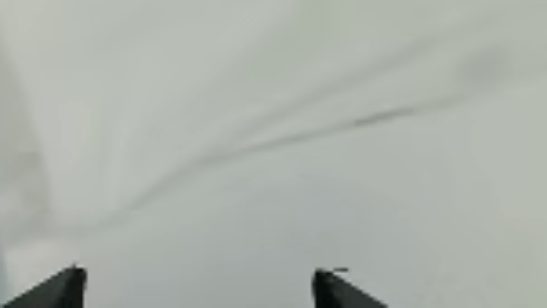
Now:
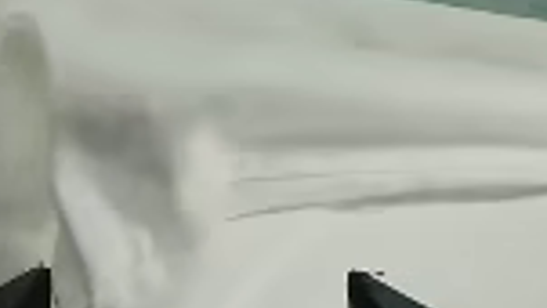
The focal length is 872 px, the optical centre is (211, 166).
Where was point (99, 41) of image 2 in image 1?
out of view
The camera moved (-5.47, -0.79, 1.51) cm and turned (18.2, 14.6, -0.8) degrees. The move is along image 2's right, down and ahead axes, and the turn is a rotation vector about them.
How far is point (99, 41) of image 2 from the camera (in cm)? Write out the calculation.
In image 1: out of view, so can't triangulate
Estimated depth ≈ 18.9 cm
